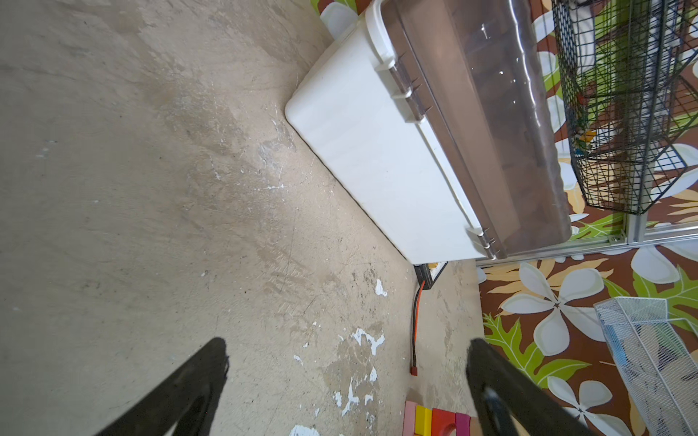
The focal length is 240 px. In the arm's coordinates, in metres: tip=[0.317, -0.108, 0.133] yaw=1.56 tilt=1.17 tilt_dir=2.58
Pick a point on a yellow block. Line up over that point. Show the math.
Yellow block: at (422, 416)
Where the gripper would land: (202, 349)
Error right in the picture ≈ 0.270 m
Error up in the picture ≈ -0.079 m
Picture right, in the arm's axes = (cos(yaw), sin(yaw)) = (cos(1.56), sin(1.56)) = (0.011, 1.000)
Picture up, in the arm's axes = (-sin(yaw), cos(yaw)) = (-1.000, 0.011)
Move = error right × picture right + error up × picture up = 0.270 × (0.011, 1.000) + (-0.079) × (-1.000, 0.011) = (0.082, 0.269) m
Target = tip + move = (0.317, -0.108) + (0.082, 0.269) = (0.399, 0.161) m
Distance to move = √(0.082² + 0.269²) = 0.281 m
Lined up already (within 0.02 m)? 0.281 ≥ 0.02, so no
